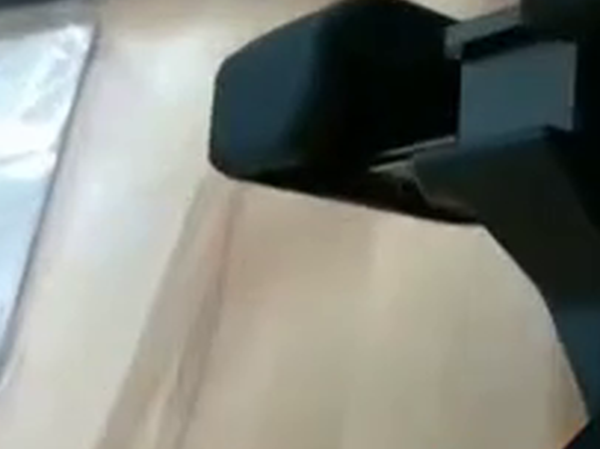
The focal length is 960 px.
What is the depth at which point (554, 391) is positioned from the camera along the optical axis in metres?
0.194

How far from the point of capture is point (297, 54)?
0.153 meters

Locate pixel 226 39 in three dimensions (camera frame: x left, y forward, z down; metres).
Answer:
(0.024, 0.366, -0.066)

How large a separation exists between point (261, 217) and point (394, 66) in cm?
12.8

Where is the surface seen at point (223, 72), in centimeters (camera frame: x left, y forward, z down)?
(1.2, 17.3, -2.6)

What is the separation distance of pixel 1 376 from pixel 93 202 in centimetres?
6.7

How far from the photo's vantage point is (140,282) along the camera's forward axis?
271 mm

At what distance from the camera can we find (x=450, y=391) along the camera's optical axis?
204 mm

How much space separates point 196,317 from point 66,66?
16.7 cm

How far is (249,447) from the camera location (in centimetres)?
21.2

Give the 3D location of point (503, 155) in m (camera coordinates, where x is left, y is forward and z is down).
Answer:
(-0.024, 0.112, -0.008)

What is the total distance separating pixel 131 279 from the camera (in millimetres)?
274

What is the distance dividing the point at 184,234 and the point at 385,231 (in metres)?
0.059

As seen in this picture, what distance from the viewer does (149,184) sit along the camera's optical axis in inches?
12.09

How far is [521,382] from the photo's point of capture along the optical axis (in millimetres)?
198

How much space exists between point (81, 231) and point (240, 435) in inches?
4.11

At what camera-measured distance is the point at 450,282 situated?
0.230 metres

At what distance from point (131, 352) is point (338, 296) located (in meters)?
0.052
